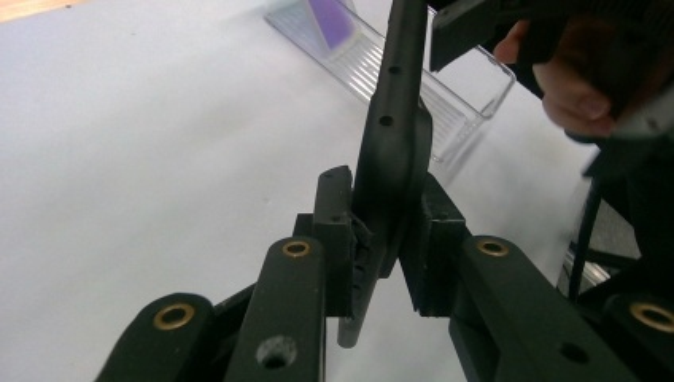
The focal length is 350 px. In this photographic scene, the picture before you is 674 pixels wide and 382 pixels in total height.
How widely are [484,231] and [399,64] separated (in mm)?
279

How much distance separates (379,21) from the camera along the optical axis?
0.443m

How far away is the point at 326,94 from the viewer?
0.352m

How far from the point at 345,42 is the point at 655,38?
11.91 inches

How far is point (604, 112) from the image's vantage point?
0.175m

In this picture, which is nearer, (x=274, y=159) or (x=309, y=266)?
(x=309, y=266)

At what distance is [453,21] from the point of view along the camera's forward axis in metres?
0.151

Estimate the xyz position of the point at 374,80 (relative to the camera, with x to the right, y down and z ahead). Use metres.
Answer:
(0.041, -0.124, 0.385)

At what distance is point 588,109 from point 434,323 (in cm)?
18.3

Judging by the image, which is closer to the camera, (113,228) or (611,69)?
(611,69)

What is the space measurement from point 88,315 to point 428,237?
21.7 centimetres

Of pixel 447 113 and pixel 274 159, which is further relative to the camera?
pixel 447 113

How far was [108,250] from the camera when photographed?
0.221m

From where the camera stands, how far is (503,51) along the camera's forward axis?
18.5 centimetres

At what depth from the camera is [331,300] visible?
83 mm

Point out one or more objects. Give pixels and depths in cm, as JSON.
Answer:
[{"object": "case", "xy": [393, 159], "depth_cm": 8.3}]

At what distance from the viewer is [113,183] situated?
0.242 meters

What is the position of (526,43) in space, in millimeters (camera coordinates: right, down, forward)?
(96, -75, 174)
